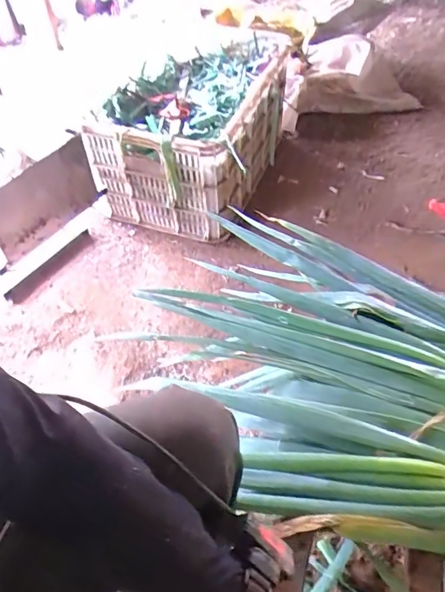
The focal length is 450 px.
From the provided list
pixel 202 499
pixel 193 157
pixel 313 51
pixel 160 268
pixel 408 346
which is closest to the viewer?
pixel 202 499

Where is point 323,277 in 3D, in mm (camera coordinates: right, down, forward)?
(179, -34, 803)

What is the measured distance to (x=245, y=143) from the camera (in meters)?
1.261

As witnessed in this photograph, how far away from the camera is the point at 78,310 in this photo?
3.792 ft

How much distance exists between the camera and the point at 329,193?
1.400m

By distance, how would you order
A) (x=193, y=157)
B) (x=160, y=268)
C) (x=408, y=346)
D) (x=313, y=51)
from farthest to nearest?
(x=313, y=51) → (x=160, y=268) → (x=193, y=157) → (x=408, y=346)

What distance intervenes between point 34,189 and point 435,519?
940 mm

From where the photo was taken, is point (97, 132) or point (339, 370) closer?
point (339, 370)

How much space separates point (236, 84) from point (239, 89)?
3.1cm

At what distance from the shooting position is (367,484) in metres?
0.546

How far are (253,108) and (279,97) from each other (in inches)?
6.27

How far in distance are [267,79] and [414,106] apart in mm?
780

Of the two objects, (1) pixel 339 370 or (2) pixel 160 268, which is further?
(2) pixel 160 268

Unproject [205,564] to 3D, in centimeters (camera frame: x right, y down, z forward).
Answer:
(-1.3, 21.3, 35.9)

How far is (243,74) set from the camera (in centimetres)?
133.0

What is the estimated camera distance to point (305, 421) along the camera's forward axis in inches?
23.15

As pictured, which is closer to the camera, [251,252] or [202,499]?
[202,499]

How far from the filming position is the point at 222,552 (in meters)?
0.374

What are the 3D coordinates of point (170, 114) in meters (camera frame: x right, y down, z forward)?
(-0.140, -0.493, 1.231)

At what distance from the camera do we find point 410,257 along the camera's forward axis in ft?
4.353

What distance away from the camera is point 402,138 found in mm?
1739

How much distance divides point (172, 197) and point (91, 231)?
0.298m

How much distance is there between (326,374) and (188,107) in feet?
2.877
